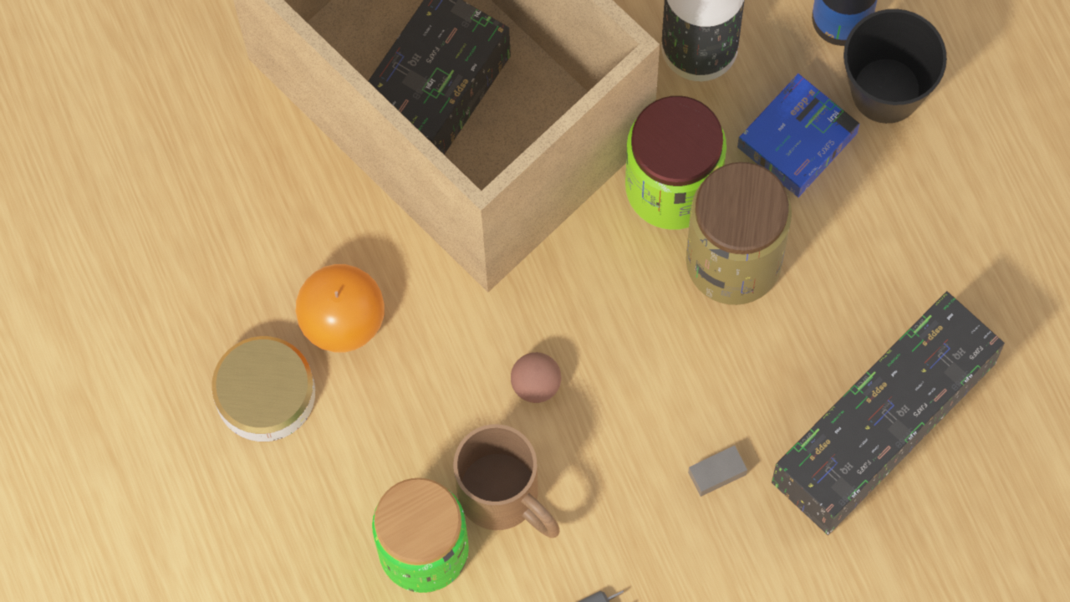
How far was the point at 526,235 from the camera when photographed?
108.84 inches

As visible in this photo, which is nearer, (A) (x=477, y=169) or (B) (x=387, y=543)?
(B) (x=387, y=543)

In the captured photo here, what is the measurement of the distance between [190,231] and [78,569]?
309 mm

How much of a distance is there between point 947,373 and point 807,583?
0.210m

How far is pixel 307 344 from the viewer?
279.8 cm

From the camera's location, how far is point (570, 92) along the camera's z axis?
2.859 meters

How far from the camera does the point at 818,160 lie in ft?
9.226

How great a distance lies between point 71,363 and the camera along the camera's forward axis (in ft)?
9.171

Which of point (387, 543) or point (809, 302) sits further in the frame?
point (809, 302)

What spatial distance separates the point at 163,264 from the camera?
282.0 centimetres

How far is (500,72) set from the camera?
112.80 inches

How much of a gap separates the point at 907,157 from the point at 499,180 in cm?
42.2

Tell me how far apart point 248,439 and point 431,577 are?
212 mm

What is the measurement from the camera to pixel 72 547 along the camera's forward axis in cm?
274.9

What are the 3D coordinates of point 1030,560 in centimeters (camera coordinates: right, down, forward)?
(41.2, 21.6, 273.6)

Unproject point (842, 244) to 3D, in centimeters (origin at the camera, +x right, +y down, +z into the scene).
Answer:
(26.3, -4.8, 281.9)
